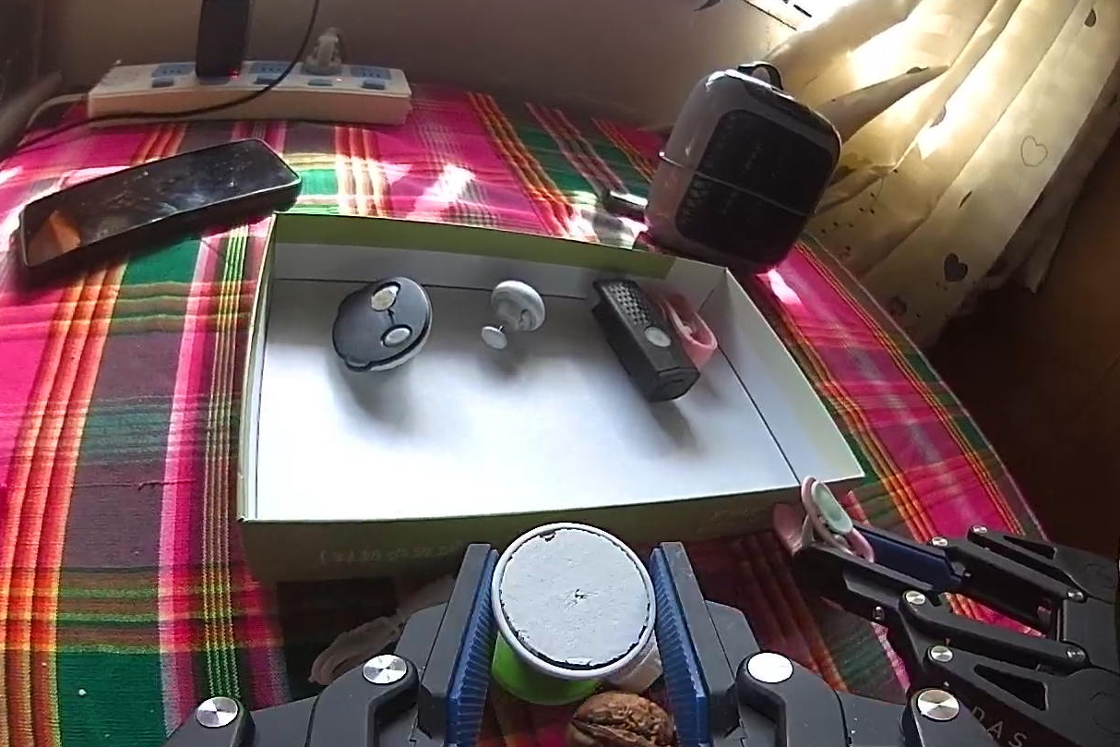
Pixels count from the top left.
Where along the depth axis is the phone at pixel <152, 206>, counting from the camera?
About 21.4 cm.
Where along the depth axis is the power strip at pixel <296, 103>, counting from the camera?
About 32.9 cm.
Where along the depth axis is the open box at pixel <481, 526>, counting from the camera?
About 15.2 cm.
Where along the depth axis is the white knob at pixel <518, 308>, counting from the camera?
About 24.4 cm.
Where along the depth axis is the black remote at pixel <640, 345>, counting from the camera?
About 25.3 cm.
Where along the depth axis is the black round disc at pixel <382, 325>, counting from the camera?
About 20.7 cm.
